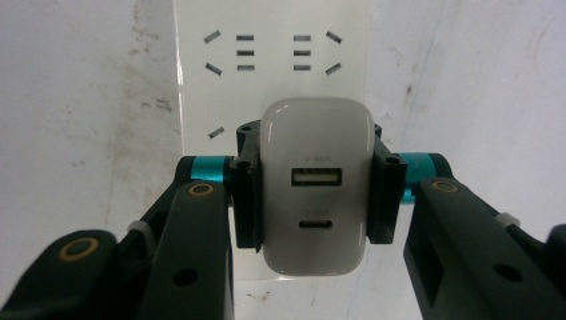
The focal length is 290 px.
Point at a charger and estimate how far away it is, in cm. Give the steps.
Pixel: (317, 136)
Endpoints: (317, 98), (317, 275)
Size in the image = 275 - 98 = 177 px
Real size ≈ 5.2 cm
Depth = focal length * real size / size in the image = 290 * 5.2 / 177 = 8.5 cm
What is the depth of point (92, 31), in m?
0.15
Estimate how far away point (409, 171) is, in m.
0.08
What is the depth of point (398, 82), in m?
0.17
